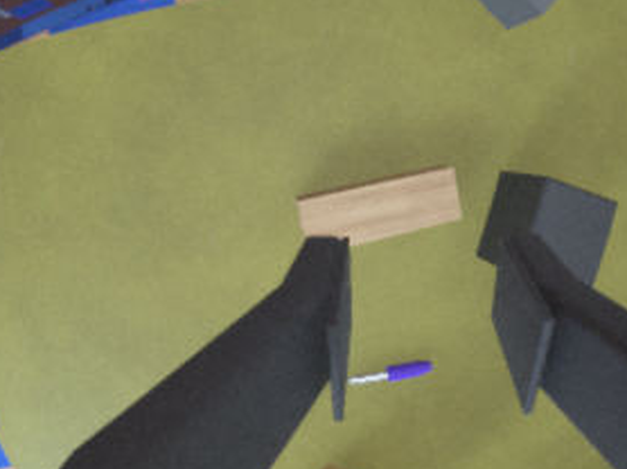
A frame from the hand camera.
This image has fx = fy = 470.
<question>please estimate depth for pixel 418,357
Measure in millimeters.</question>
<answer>217 mm.</answer>
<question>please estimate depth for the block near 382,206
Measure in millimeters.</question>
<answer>184 mm.</answer>
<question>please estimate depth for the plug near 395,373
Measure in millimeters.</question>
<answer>209 mm.</answer>
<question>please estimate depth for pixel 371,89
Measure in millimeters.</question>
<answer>191 mm.</answer>
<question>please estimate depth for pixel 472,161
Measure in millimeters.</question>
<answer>202 mm.</answer>
